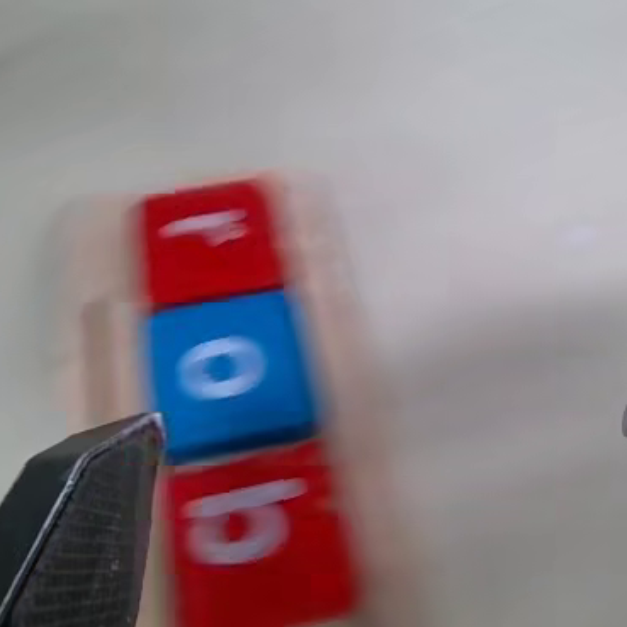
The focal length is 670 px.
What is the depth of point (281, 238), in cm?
14.8
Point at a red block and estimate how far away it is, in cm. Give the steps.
Position in the image: (260, 544)
Endpoints: (175, 561), (343, 526)
Apparent size = √((343 - 175)² + (561 - 526)²) = 172 px
Physical size ≈ 3.0 cm
Distance = focal length × physical size / apparent size = 670 × 3.0 / 172 = 11.7 cm
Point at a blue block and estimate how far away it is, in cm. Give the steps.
Position in the image: (230, 384)
Endpoints: (153, 390), (303, 360)
Apparent size = √((303 - 153)² + (390 - 360)²) = 153 px
Physical size ≈ 3.0 cm
Distance = focal length × physical size / apparent size = 670 × 3.0 / 153 = 13.1 cm
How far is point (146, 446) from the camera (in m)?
0.09
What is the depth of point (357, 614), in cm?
11.5
